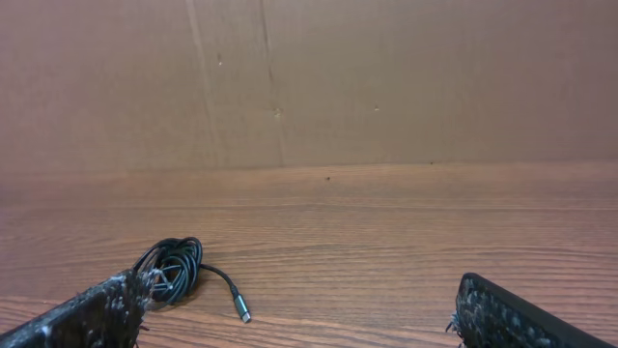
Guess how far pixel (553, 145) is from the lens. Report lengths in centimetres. 54.9 cm.
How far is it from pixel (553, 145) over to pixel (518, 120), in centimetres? 8.1 cm.
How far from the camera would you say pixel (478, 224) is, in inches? 16.3 in.
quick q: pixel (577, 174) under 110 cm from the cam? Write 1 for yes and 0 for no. 1
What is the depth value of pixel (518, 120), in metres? 0.544 m.
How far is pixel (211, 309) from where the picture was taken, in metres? 0.331 m.
